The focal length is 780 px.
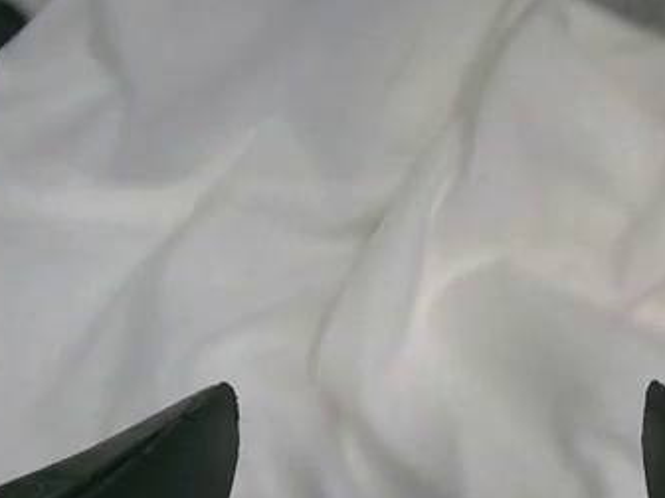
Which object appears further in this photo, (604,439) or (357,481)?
(357,481)

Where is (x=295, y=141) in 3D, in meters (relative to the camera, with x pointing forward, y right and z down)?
(0.273, -0.012, -0.036)

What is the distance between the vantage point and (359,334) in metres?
0.254

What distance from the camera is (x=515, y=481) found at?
0.240 meters

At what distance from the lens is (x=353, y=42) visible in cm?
26.9

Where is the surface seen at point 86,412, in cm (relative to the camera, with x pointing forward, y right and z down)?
(26.1, -7.8, 5.3)

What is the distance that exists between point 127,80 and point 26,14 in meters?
0.037

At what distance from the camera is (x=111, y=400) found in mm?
260

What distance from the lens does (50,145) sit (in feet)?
0.857

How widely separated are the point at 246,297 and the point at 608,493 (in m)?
0.134

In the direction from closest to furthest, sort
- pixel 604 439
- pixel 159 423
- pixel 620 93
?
1. pixel 159 423
2. pixel 604 439
3. pixel 620 93

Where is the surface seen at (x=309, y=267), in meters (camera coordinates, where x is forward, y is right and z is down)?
(0.271, -0.007, 0.007)

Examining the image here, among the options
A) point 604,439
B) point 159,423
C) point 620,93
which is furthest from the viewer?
point 620,93

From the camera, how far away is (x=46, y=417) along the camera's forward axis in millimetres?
260

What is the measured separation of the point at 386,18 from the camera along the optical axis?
0.267m

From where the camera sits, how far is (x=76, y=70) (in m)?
0.264

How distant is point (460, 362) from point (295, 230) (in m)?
0.072

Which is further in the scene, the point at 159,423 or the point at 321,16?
the point at 321,16

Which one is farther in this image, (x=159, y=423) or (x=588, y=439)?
(x=588, y=439)

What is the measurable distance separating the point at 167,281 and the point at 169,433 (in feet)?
0.496

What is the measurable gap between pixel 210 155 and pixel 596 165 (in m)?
0.129

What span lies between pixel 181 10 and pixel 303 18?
1.51 inches

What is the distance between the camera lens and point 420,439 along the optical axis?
24.9 cm
